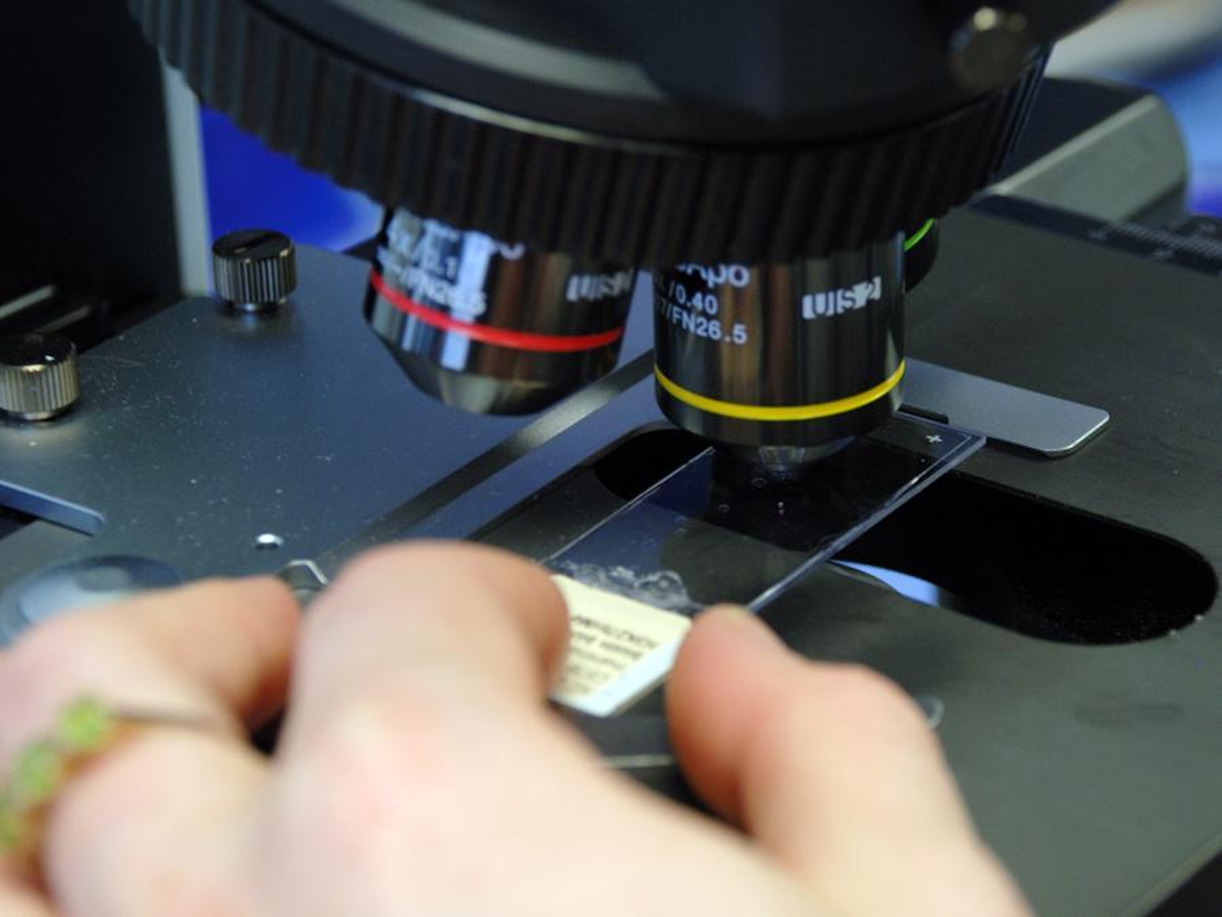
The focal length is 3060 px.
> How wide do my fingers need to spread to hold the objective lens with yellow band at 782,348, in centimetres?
2.5 centimetres
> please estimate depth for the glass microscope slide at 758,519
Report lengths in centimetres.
33.3 centimetres
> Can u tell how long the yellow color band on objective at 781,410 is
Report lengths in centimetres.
2.3 centimetres
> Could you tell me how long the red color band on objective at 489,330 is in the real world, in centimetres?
2.4 centimetres
